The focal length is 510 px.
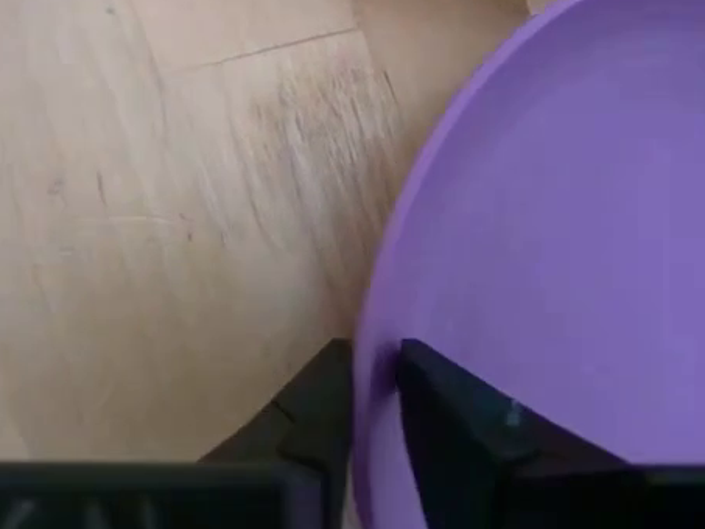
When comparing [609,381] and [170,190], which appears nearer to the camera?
[170,190]

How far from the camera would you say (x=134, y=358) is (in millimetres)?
93

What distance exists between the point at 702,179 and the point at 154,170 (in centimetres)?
12.7

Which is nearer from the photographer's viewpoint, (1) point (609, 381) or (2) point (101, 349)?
(2) point (101, 349)

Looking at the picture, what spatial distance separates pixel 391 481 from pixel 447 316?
0.116 feet

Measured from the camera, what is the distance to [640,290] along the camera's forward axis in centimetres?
12.4

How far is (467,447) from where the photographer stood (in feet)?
0.22

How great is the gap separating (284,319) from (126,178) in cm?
4.1

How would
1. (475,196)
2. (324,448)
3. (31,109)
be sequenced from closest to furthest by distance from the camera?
(324,448), (31,109), (475,196)

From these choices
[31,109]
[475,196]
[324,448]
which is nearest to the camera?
[324,448]

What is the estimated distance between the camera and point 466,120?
0.10 meters

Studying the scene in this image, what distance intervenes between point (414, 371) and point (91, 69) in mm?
81

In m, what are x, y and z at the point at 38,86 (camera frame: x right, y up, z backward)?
(-0.057, 0.032, -0.087)

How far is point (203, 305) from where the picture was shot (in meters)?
0.10

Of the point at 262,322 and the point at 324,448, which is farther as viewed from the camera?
the point at 262,322

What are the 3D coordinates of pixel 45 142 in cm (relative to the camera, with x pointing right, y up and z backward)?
(-5.5, 2.2, -8.8)

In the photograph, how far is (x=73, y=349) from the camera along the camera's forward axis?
0.09 meters

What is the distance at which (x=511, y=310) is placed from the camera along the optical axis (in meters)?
0.11

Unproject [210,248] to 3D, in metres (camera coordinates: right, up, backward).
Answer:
(-0.028, 0.003, -0.099)

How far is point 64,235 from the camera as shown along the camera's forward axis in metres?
0.09

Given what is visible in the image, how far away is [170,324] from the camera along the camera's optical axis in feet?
0.31

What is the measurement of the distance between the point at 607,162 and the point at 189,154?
0.09 meters
